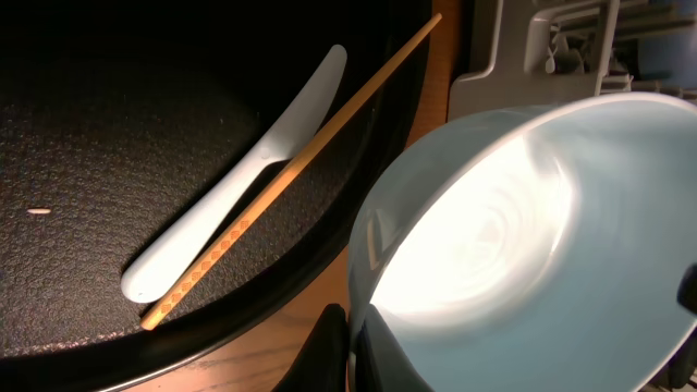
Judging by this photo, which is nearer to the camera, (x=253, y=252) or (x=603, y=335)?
(x=603, y=335)

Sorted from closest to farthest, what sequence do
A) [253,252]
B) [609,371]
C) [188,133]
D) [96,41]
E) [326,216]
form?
1. [609,371]
2. [96,41]
3. [188,133]
4. [253,252]
5. [326,216]

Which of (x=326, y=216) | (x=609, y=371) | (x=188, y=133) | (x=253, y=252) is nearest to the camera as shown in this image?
(x=609, y=371)

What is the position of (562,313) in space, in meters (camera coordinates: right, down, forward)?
(0.084, 0.046, 0.139)

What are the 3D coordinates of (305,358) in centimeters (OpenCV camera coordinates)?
(-0.8, 2.9, 6.4)

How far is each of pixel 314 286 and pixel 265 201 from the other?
0.257 feet

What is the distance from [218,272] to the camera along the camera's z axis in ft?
0.629

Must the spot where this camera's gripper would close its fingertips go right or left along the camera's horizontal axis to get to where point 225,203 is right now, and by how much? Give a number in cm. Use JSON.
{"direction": "left", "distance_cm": 6.4}

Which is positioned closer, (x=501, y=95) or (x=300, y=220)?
(x=300, y=220)

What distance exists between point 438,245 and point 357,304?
0.192 ft

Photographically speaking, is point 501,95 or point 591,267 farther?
point 501,95

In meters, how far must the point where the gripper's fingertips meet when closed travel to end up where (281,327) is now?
0.150

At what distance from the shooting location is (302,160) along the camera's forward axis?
0.193m

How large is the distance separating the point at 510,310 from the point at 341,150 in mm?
129

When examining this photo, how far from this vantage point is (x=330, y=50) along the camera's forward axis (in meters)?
0.201

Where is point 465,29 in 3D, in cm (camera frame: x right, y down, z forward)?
(8.6, -12.6, 26.4)

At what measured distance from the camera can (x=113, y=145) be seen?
0.155 meters

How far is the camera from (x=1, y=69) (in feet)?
0.430

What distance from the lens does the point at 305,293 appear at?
0.768 feet

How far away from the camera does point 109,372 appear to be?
0.164 m

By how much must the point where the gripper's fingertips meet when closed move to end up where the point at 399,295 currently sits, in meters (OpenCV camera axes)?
(0.018, 0.002, 0.033)

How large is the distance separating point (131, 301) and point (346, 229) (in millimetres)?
120

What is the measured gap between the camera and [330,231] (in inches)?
8.69

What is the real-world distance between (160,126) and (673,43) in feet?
1.318

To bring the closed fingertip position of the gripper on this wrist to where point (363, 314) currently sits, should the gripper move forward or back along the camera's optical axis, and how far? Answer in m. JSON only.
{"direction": "back", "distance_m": 0.018}

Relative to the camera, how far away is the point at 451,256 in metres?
0.133

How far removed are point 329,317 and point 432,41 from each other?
0.739ft
